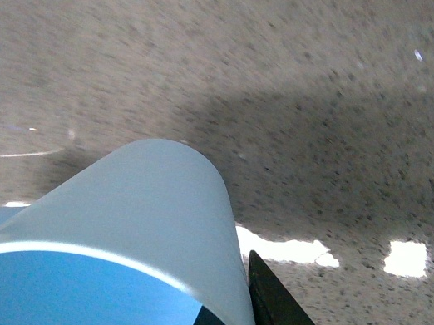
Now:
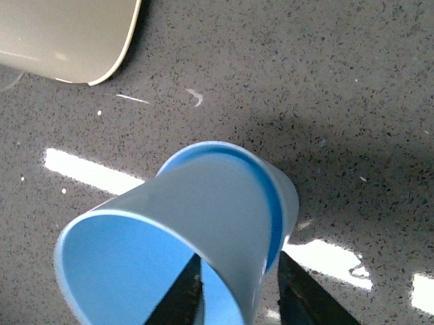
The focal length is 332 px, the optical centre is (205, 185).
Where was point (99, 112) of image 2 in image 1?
out of view
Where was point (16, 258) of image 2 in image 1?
out of view
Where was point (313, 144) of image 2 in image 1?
hidden
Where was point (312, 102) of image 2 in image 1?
[87, 131]
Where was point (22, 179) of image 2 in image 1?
out of view
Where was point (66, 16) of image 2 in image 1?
out of view
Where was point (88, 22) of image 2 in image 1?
out of view
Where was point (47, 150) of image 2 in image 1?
out of view
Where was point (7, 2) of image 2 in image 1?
out of view
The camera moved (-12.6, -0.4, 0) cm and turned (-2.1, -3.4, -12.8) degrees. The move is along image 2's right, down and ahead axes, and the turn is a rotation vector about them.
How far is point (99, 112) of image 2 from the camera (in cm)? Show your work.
Same point in image 1: out of view, so can't triangulate
Depth by eye ≈ 30.5 cm
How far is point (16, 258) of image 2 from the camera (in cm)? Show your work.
Same point in image 1: out of view, so can't triangulate
Depth by eye ≈ 37.2 cm
